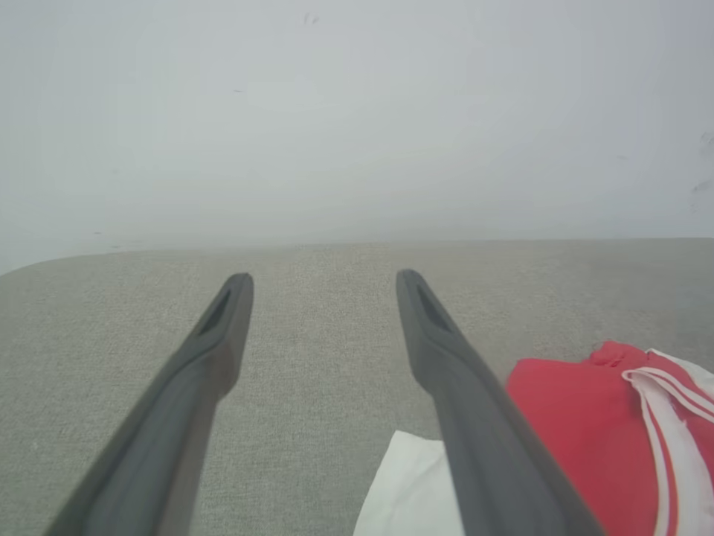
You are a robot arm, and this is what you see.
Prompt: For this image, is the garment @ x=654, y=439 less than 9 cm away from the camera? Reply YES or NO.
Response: NO

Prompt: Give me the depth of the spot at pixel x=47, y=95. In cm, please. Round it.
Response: 47 cm

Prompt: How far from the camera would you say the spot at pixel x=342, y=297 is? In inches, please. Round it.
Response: 14 in

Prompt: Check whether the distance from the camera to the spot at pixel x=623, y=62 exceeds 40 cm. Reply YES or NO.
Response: YES

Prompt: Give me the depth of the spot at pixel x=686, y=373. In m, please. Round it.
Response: 0.25 m

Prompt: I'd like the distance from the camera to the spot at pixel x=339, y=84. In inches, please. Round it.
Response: 20 in

